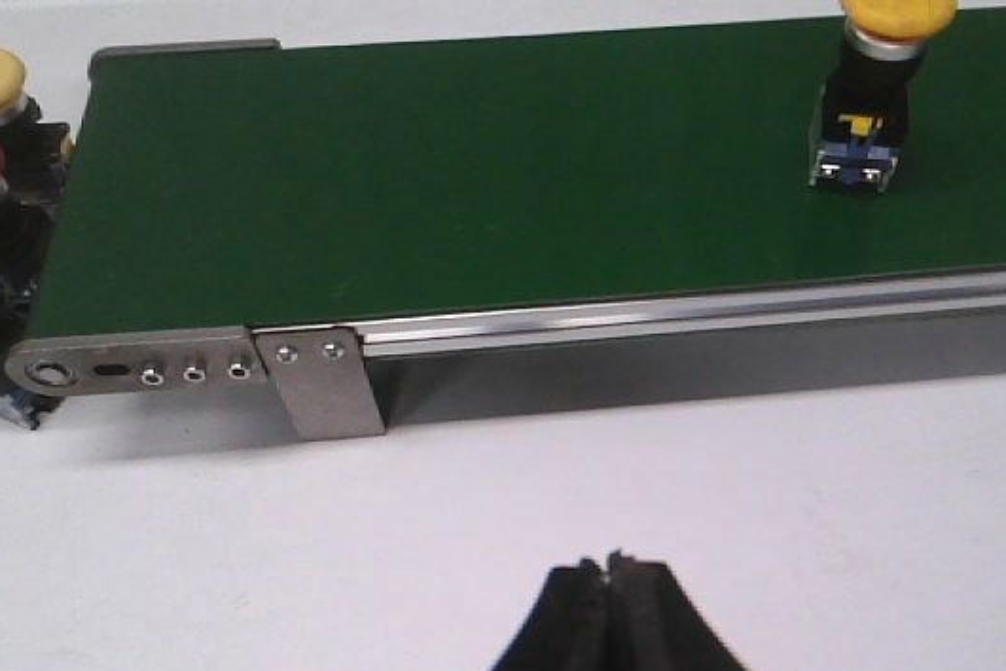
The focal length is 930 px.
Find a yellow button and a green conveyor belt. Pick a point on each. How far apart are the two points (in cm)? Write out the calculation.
Yellow button: pixel (8, 67), depth ≈ 36.8 cm
Green conveyor belt: pixel (321, 184), depth ≈ 35.4 cm
Gap across the image ≈ 13.6 cm
Depth gap = 36.8 - 35.4 = 1.4 cm
Straight-line distance = sqrt(gap across the image^2 + depth gap^2) = sqrt(13.6^2 + 1.4^2) = 13.7 cm
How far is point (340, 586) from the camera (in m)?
0.340
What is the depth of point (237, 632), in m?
0.329
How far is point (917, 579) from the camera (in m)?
0.349
